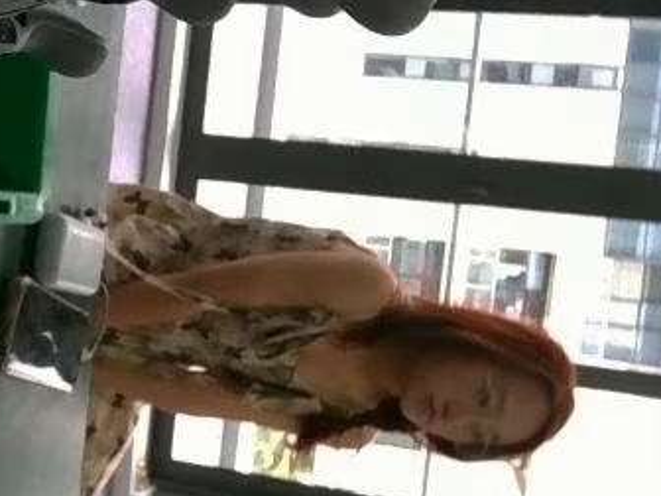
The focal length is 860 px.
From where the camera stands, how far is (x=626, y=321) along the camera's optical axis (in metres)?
3.15

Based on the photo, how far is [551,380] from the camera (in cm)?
133.7

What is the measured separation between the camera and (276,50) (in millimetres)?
3441

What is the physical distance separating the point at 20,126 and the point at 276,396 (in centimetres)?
93.5

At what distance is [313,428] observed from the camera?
135.9 centimetres

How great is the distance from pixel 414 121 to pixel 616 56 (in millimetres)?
730

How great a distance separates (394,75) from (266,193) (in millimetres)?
674

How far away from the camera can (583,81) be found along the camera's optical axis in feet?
10.51

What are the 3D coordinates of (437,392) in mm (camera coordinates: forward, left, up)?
(1317, -155, -217)

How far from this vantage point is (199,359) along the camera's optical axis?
4.427 feet

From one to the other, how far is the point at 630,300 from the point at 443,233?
680mm

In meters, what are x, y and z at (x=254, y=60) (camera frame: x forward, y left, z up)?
(3.450, 0.315, 0.760)

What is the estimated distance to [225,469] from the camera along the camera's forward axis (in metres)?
3.45

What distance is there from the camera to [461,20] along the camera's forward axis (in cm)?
330.2

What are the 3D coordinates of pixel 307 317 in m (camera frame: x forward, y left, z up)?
(1.319, 0.039, -0.107)

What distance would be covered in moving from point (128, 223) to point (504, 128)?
2.19 meters

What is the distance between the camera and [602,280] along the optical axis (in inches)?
124.97
